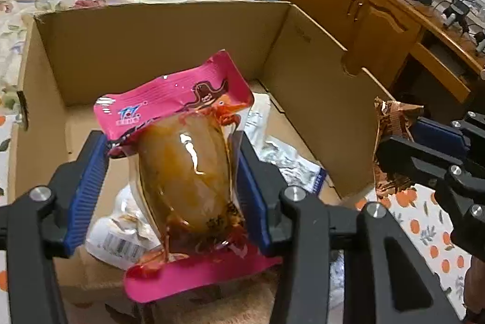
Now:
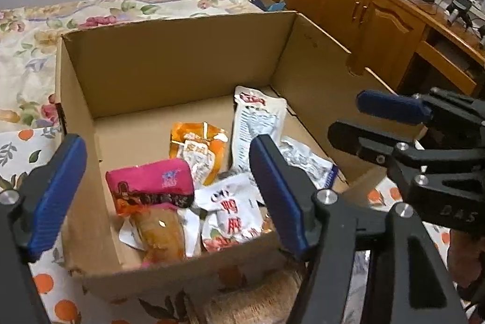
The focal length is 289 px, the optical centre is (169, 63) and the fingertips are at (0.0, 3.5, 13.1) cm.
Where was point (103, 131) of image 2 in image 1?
[76, 121]
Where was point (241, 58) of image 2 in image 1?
[228, 49]
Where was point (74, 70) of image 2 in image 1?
[45, 53]
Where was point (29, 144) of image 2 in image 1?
[0, 131]
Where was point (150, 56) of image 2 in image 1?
[128, 42]
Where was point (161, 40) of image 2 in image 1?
[144, 24]
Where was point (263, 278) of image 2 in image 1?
[238, 290]
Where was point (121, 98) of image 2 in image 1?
[97, 86]
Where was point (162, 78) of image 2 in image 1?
[140, 66]
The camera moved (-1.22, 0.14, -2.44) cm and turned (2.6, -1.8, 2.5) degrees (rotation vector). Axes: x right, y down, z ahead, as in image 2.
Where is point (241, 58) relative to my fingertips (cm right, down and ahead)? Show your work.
Same point in image 1: (228, 49)
Lens distortion: small
Corrected for the turn = (228, 49) rotated by (-2.6, 1.8, -2.5) degrees = (237, 59)
Disparity in x = 237 - 241 = -4 px, too small to triangulate
Depth by eye ≈ 37.9 cm
Right of the camera ≈ 9.6 cm
Down from the camera ≈ -0.7 cm
From the fingertips = (right, down, depth) - fingertips = (9.6, -0.7, 37.9) - (0.0, 3.5, 13.1) = (9.6, -4.2, 24.8) cm
Would closing now pinch that exact spot? no
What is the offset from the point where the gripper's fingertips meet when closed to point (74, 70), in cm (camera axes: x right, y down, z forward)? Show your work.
Same point in image 1: (45, 53)
Lens distortion: too large to triangulate
Depth by eye ≈ 31.2 cm
Right of the camera ≈ -10.8 cm
Down from the camera ≈ 0.7 cm
From the fingertips = (right, down, depth) - fingertips = (-10.8, 0.7, 31.2) - (0.0, 3.5, 13.1) = (-10.8, -2.8, 18.1) cm
Would closing now pinch that exact spot? no
